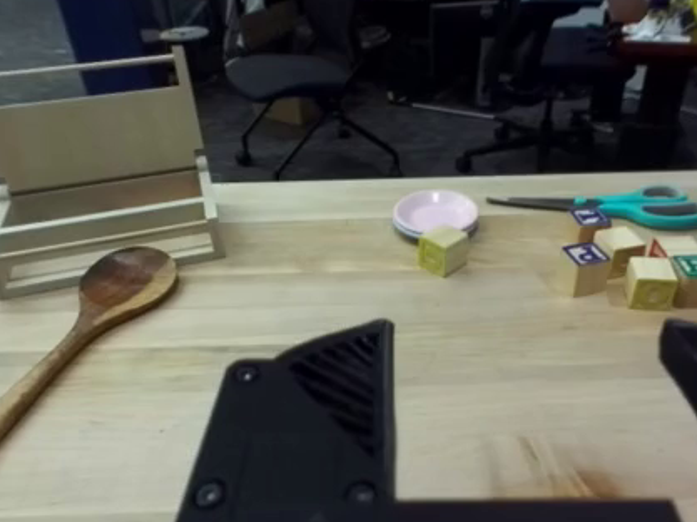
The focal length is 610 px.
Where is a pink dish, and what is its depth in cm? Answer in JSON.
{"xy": [427, 209], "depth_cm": 59.3}
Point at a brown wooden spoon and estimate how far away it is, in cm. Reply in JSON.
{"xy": [129, 278], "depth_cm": 49.4}
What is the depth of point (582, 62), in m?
2.077
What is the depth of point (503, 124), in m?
2.747
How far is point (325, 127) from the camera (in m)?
2.973
